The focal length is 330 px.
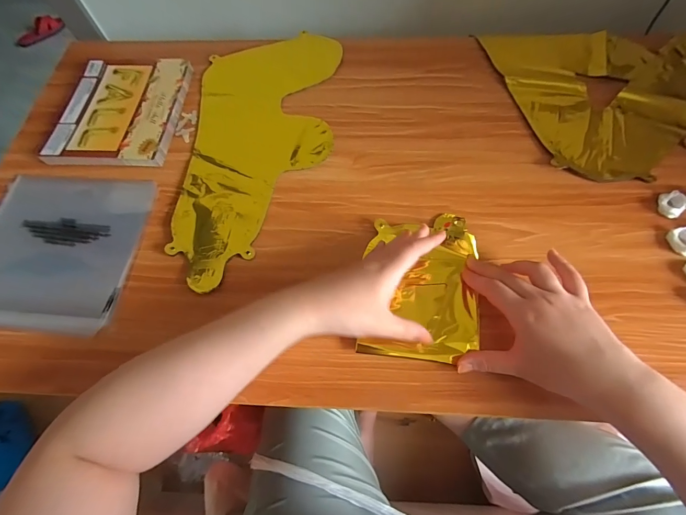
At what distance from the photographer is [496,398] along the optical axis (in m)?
0.307

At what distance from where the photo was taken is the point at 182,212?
40.8cm

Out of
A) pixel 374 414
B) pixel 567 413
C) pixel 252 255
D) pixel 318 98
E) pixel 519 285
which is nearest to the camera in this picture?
pixel 567 413

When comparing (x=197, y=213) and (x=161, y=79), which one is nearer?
(x=197, y=213)

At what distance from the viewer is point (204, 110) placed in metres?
0.479

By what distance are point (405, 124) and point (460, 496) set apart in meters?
0.879

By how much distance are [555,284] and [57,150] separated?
2.042 feet

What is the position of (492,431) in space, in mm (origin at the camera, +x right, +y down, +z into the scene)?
(232, 269, 510)

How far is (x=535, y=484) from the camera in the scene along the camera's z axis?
0.472 metres

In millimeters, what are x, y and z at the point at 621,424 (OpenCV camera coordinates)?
(216, 129, 255)

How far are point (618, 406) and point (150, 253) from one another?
472mm

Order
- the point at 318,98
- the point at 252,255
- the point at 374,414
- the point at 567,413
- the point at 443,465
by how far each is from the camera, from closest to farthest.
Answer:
1. the point at 567,413
2. the point at 252,255
3. the point at 318,98
4. the point at 443,465
5. the point at 374,414

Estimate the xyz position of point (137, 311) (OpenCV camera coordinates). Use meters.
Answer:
(-0.225, 0.059, 0.361)

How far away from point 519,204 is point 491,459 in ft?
1.288

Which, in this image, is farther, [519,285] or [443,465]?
[443,465]

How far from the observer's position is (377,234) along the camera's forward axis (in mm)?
392

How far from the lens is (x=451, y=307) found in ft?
1.166

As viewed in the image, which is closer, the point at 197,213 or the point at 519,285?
the point at 519,285

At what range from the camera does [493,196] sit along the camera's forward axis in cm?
40.8

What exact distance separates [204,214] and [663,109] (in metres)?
0.627

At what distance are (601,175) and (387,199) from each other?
0.266 meters

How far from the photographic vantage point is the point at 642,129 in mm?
434

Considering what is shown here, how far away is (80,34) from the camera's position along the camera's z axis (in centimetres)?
65.6
